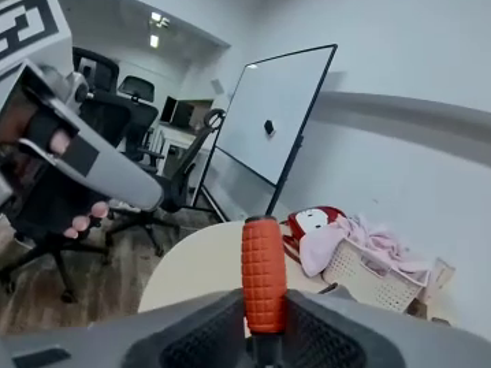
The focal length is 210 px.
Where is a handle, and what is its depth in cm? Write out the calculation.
Location: (264, 270)
Edge pixels: (264, 216), (264, 333)
Size in pixels = 333 - 216 = 117 px
True size: about 6.5 cm
Distance from the camera = focal length * true size / size in pixels = 210 * 6.5 / 117 = 11.7 cm
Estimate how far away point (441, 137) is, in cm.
74.1
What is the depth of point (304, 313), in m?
0.086
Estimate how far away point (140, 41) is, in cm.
369.1
